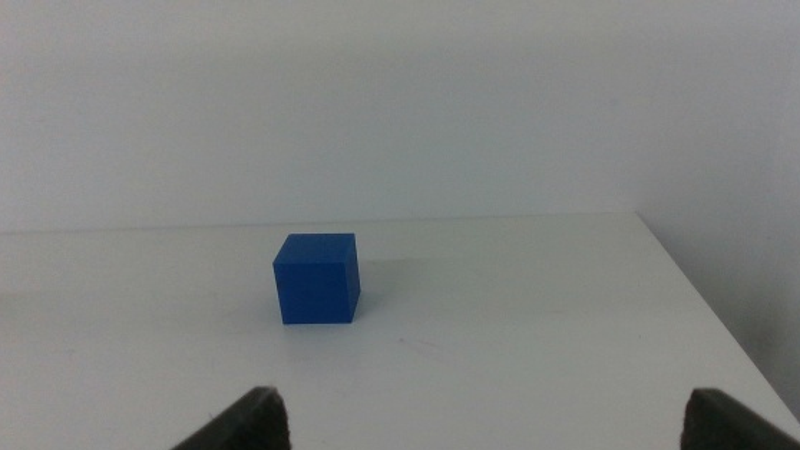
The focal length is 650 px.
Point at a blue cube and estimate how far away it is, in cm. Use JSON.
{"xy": [317, 280], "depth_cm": 45.8}
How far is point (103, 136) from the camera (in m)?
0.620
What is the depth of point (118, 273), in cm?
57.3
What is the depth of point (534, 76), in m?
0.596
